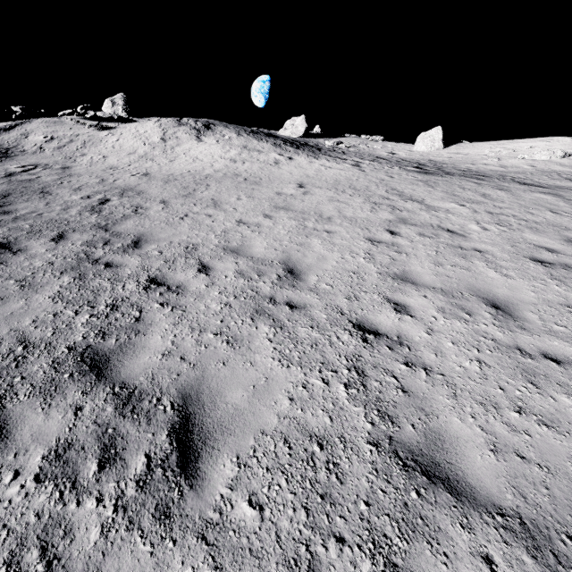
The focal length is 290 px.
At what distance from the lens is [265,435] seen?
3.08 m

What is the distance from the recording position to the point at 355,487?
106 inches

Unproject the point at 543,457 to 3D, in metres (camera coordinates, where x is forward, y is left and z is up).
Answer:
(3.05, -2.75, -1.83)

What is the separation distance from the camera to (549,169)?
19.2 m

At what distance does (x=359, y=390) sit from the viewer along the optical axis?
3.69m

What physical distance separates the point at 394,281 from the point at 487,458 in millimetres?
3770

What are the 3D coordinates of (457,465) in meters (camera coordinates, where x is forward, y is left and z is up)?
(2.94, -1.76, -1.84)

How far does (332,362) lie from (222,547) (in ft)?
7.79

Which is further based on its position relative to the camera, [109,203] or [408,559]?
[109,203]

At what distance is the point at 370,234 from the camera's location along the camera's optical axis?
865 cm

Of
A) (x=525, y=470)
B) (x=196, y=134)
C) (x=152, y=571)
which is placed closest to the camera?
(x=152, y=571)

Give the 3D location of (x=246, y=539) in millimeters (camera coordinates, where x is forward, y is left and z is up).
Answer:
(2312, 322, -2049)

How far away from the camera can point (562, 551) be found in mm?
2373

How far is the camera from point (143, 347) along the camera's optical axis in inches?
162

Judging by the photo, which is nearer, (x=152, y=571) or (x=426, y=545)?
(x=152, y=571)

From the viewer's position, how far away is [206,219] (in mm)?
9305

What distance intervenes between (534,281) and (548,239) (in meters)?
3.34

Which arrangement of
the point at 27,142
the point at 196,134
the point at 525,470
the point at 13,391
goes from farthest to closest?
the point at 196,134 > the point at 27,142 > the point at 13,391 > the point at 525,470

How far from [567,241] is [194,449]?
11050mm

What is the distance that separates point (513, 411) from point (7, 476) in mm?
5397

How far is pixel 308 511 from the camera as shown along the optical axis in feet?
8.21

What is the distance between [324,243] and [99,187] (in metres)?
10.5
